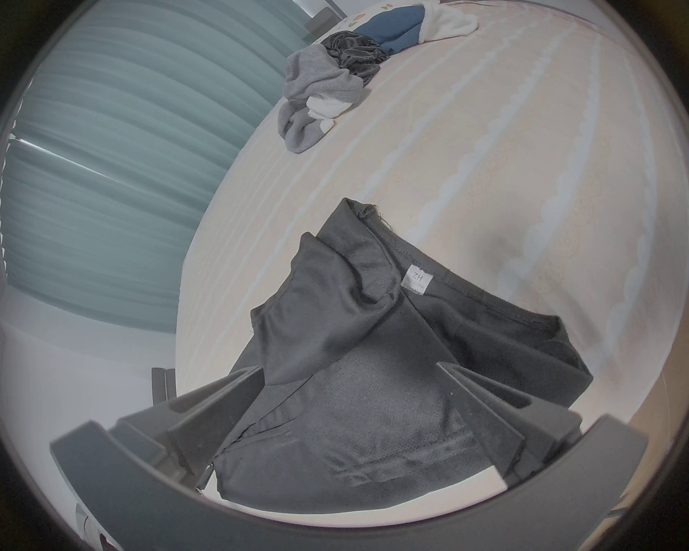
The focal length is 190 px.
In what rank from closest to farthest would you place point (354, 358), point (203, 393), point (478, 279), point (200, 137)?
point (203, 393), point (478, 279), point (354, 358), point (200, 137)

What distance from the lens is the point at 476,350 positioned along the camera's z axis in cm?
8.7

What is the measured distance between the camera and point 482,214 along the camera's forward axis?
113 millimetres

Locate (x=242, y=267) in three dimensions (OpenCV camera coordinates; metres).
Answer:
(-0.194, -0.016, 0.330)

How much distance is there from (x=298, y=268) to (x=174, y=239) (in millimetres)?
1778

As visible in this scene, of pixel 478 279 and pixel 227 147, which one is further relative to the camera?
pixel 227 147

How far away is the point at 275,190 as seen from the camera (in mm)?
329

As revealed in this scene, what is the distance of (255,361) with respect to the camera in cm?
22.1

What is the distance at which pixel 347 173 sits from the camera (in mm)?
212

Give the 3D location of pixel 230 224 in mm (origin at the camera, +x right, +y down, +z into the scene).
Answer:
(-328, -148, 477)

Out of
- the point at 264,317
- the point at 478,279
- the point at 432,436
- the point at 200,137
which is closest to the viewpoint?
the point at 432,436

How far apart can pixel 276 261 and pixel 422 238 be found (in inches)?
7.66

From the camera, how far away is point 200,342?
436 millimetres

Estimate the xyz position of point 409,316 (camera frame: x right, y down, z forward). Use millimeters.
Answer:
(43, 27, 116)

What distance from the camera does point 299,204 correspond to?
0.847 ft

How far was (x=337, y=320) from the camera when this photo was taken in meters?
0.150

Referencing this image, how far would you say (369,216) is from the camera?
169 mm

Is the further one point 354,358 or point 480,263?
point 354,358

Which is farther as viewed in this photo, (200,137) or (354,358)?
(200,137)

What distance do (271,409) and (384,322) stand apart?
178 millimetres

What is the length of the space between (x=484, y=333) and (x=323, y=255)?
0.479 feet

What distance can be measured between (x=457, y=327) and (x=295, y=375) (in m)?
0.152

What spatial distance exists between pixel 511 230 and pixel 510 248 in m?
0.014
